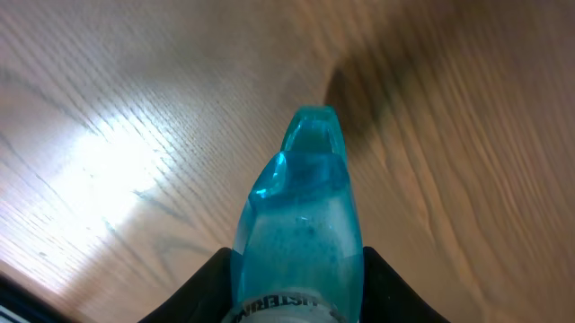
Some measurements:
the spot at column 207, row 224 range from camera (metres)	0.283
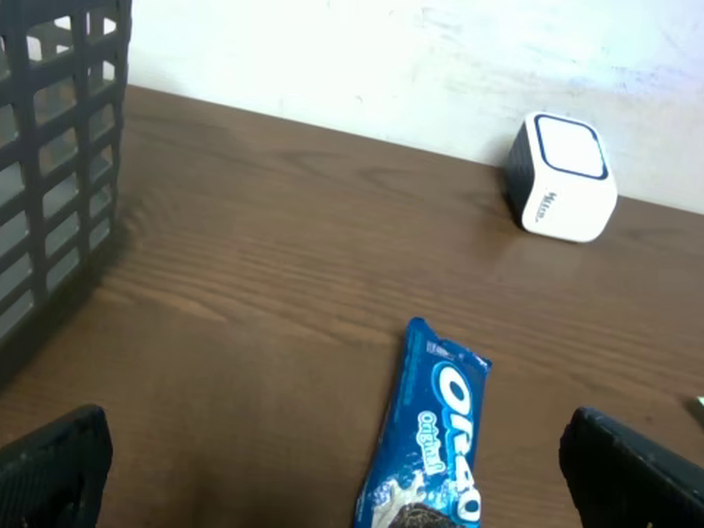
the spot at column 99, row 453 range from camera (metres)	0.094
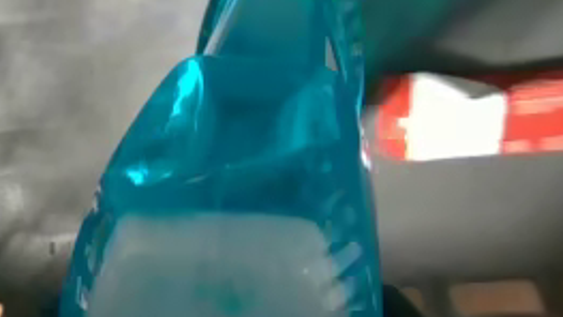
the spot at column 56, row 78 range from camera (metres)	0.217
